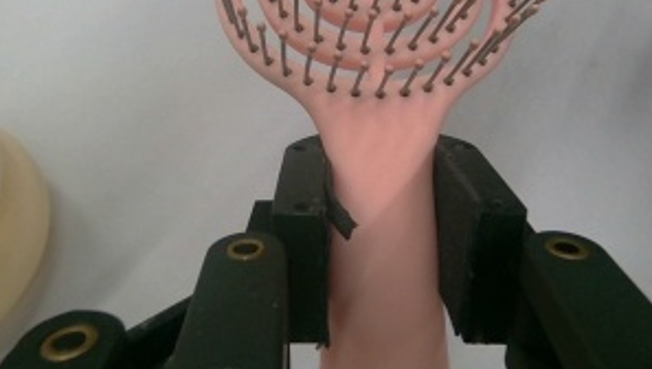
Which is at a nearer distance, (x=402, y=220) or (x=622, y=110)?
(x=402, y=220)

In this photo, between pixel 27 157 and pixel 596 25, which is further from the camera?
pixel 596 25

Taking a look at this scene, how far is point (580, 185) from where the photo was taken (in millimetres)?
202

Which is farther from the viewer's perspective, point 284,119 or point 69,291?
point 284,119

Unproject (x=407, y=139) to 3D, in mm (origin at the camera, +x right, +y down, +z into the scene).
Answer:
(15, -8, 85)

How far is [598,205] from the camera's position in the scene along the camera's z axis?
0.198 m

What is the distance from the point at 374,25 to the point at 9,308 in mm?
169

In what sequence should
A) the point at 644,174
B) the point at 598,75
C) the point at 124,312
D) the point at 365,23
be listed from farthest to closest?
the point at 598,75 > the point at 644,174 > the point at 124,312 > the point at 365,23

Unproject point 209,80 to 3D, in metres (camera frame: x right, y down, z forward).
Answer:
(-0.056, -0.050, 0.227)

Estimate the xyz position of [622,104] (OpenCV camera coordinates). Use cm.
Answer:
(14.0, -3.8, 22.1)

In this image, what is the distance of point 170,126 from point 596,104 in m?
0.198

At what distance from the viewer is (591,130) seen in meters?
0.215

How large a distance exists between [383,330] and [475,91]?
0.167 meters

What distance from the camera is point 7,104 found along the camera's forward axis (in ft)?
0.727

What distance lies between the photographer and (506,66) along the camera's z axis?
0.231 m

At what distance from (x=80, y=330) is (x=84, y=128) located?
0.178 metres

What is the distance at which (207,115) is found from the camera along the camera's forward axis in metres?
0.218

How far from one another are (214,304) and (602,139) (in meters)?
0.209

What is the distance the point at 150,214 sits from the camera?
0.196 meters

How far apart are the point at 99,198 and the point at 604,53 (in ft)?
0.811

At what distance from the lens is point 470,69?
0.088 m

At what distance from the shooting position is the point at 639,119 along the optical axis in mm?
217

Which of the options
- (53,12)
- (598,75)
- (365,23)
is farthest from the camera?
(53,12)
